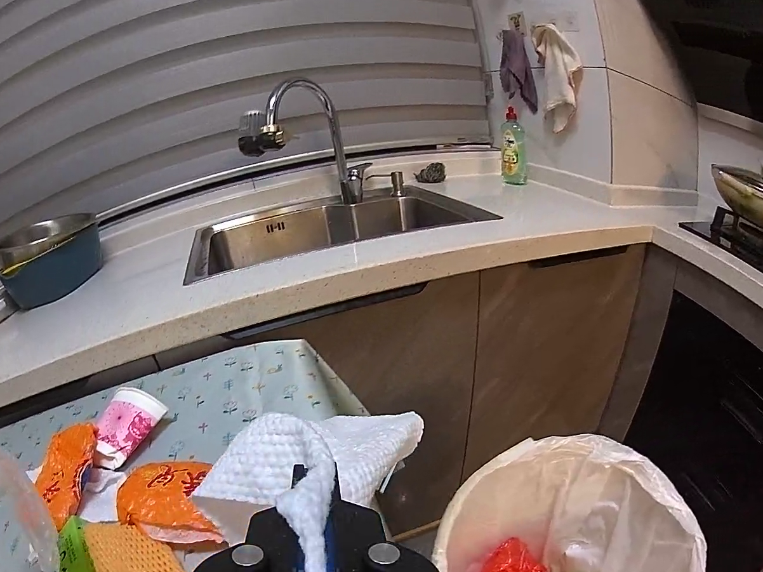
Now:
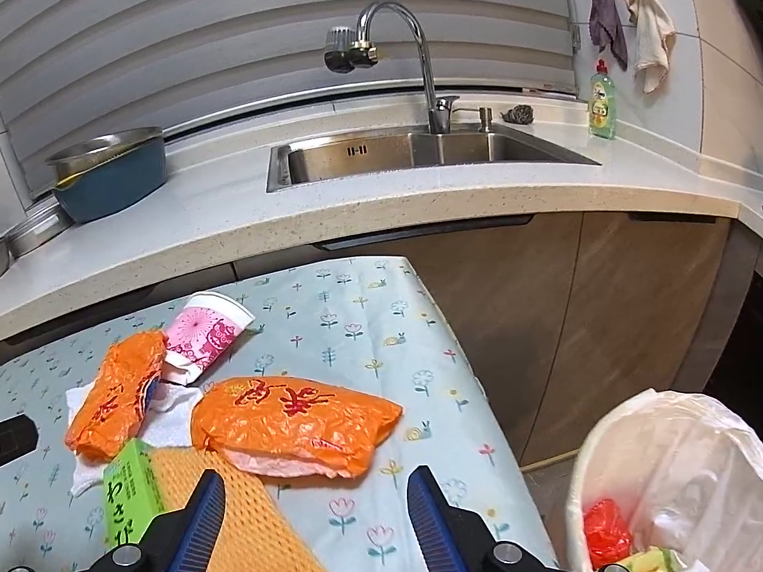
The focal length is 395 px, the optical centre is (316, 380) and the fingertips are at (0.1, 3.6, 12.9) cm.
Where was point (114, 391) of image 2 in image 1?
[57, 476]
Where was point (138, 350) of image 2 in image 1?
[74, 441]
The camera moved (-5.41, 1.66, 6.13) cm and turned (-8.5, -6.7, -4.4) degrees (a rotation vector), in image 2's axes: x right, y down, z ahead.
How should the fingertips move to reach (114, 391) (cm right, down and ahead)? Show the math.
Same point in image 1: (57, 476)
Lens distortion: too large to triangulate
Depth by eye ~ 29.8 cm
Right of the camera ~ -16.8 cm
Down from the camera ~ 0.9 cm
Offset = (right, down, depth) - fingertips = (-16.8, 0.9, 29.8) - (0.1, 3.6, 12.9) = (-16.9, -2.7, 16.9) cm
Is that point where the fingertips would close? no
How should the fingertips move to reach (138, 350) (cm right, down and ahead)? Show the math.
Same point in image 1: (74, 441)
Lens distortion: too large to triangulate
Depth by eye ~ 33.1 cm
Right of the camera ~ -16.1 cm
Down from the camera ~ -2.7 cm
Offset = (right, down, depth) - fingertips = (-16.1, -2.7, 33.1) - (0.1, 3.6, 12.9) = (-16.2, -6.3, 20.2) cm
Is that point where the fingertips would close? no
